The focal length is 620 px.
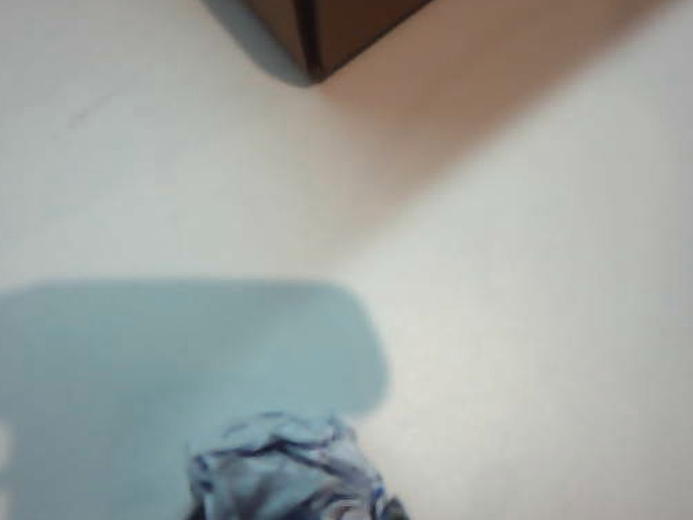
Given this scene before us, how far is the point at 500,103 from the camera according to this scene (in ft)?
0.437

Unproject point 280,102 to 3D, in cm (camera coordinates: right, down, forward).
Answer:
(-1.4, -3.4, 13.4)

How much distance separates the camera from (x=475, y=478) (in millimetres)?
118

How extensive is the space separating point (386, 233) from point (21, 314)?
2.92 inches

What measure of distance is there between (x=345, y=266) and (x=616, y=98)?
2.71 inches

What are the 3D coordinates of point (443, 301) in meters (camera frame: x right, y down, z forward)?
(0.020, 0.008, 0.125)

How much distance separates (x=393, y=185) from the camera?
13.0cm

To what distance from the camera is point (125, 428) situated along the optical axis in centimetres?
12.1

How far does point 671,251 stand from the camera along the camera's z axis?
0.127 meters

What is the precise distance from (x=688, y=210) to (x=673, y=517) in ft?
0.201

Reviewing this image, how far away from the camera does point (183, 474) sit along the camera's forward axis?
0.119 m

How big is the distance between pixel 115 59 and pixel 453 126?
73mm

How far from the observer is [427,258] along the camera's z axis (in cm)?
12.7

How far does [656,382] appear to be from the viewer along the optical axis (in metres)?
0.121
